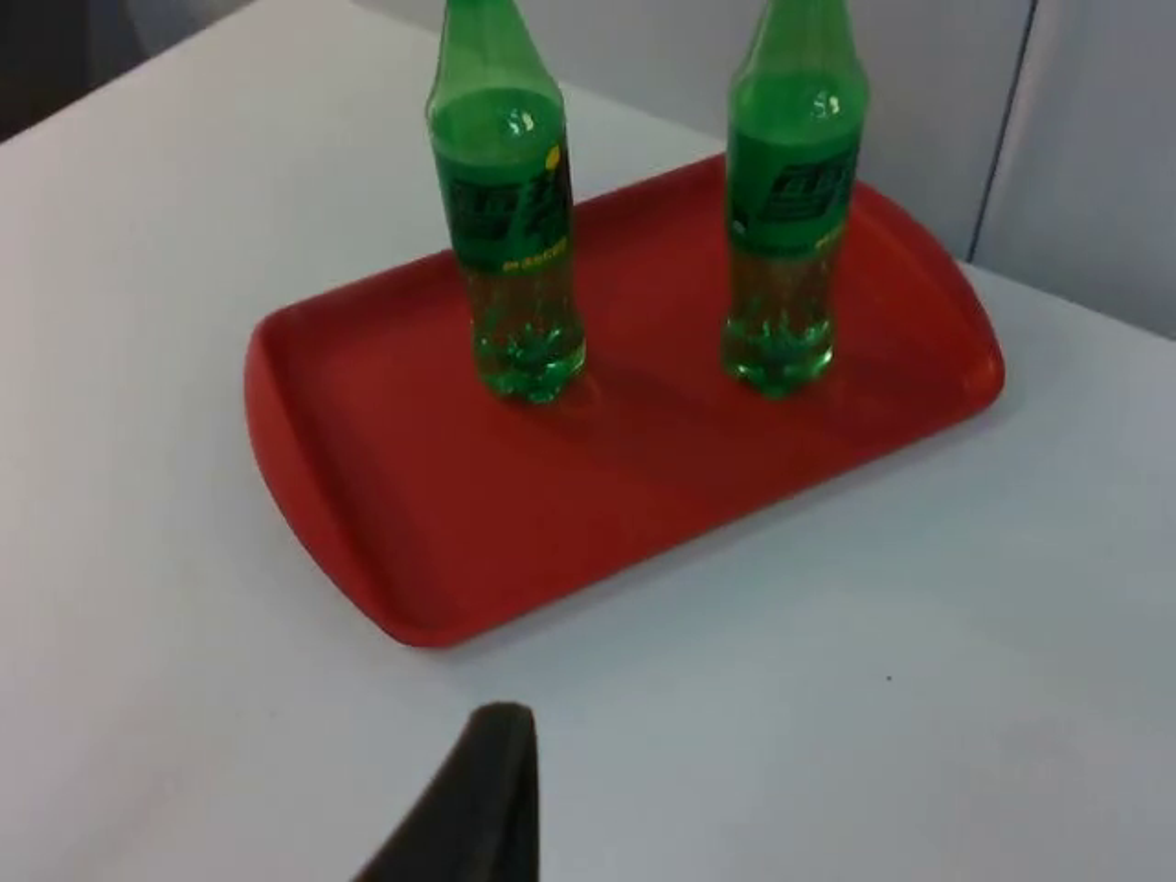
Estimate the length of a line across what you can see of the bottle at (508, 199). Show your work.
Real span ≈ 5.7 cm
Opposite edges: (445, 205), (570, 195)
Span in the image = √((570 − 445)² + (205 − 195)²) = 125 px
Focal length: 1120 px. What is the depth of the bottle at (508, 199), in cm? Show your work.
Distance from the camera = focal length × real span / span in the image = 1120 × 5.7 / 125 = 51.1 cm
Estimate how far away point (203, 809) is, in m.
0.470
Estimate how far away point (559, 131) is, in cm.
49.3
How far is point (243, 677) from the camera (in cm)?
51.0
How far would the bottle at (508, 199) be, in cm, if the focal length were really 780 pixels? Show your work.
Distance from the camera = focal length × real span / span in the image = 780 × 5.7 / 125 = 35.6 cm
